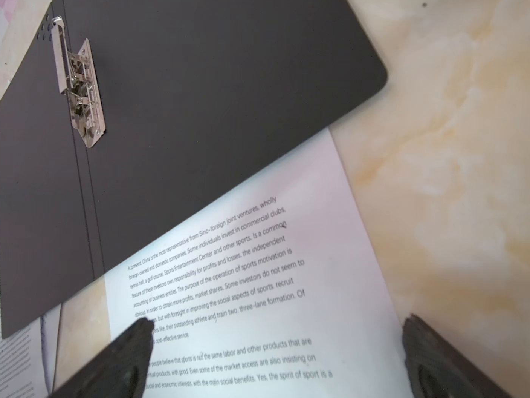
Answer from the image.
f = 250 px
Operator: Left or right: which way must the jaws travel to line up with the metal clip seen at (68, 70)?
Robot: Left, that's it.
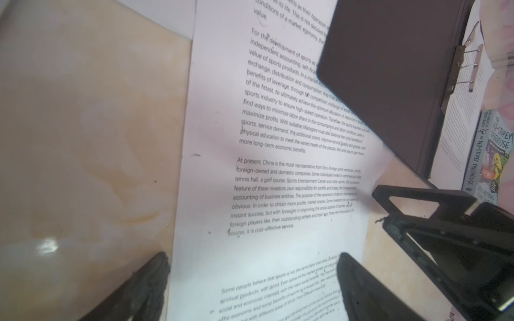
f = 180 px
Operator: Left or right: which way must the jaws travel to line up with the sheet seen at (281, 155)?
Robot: Right, that's it.
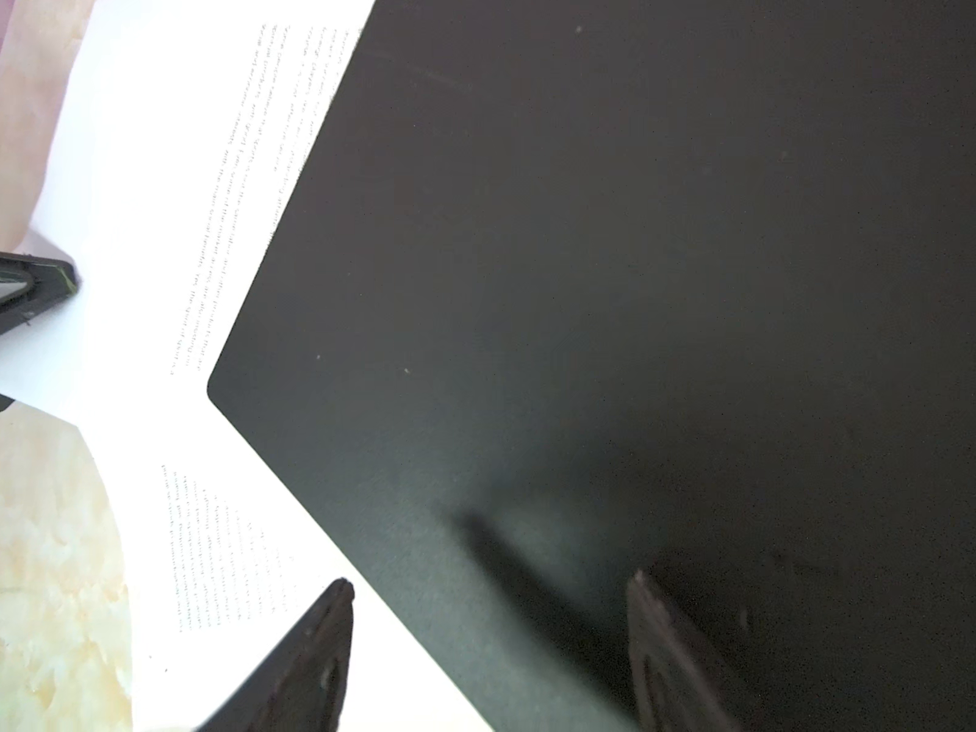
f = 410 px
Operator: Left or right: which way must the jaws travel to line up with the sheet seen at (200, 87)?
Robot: Left, that's it.
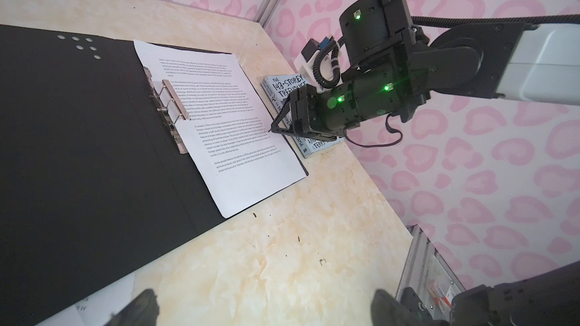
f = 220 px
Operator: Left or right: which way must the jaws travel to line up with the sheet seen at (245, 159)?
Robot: Left, that's it.
